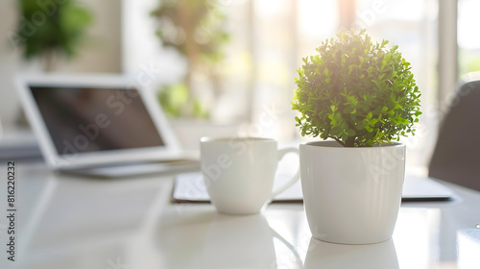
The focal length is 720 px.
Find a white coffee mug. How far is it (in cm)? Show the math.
Location: (242, 172)
Opposite edges: (202, 168), (299, 178)
Size in the image = sqrt((299 - 202)^2 + (178 - 168)^2) = 98 px
Actual size: about 11.8 cm
Distance from the camera = focal length * actual size / size in the image = 720 * 11.8 / 98 = 86.7 cm
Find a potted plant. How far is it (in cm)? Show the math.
Location: (357, 135)
Opposite edges: (349, 243), (361, 30)
Size in the image = sqrt((361 - 349)^2 + (243 - 30)^2) = 213 px
Actual size: about 22.0 cm
Distance from the camera = focal length * actual size / size in the image = 720 * 22.0 / 213 = 74.4 cm
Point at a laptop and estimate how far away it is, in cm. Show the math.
Location: (100, 126)
Opposite edges: (19, 95), (196, 160)
Size in the image = sqrt((196 - 19)^2 + (160 - 95)^2) = 189 px
Actual size: about 34.5 cm
Distance from the camera = focal length * actual size / size in the image = 720 * 34.5 / 189 = 131.4 cm
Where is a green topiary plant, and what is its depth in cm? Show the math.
Location: (356, 92)
Opposite edges: (296, 83), (419, 102)
Size in the image = sqrt((419 - 296)^2 + (102 - 83)^2) = 124 px
Actual size: about 12.7 cm
Distance from the camera = focal length * actual size / size in the image = 720 * 12.7 / 124 = 73.7 cm
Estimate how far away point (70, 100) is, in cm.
132.4
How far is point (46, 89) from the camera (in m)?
1.311
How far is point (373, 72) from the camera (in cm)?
73.1
